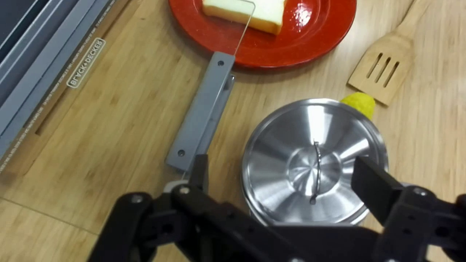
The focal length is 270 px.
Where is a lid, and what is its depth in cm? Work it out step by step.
Pixel: (308, 140)
Edge pixels: (242, 162), (387, 160)
Span in the image = √((387 - 242)² + (162 - 160)²) = 145 px
True span ≈ 11.9 cm
Depth = focal length × true span / span in the image = 270 × 11.9 / 145 = 22.2 cm
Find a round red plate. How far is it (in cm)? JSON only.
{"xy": [318, 19], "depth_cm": 36.9}
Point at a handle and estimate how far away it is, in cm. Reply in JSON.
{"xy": [406, 27], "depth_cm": 37.4}
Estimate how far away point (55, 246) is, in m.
0.270
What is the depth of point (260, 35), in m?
0.362
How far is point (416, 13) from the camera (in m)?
0.381
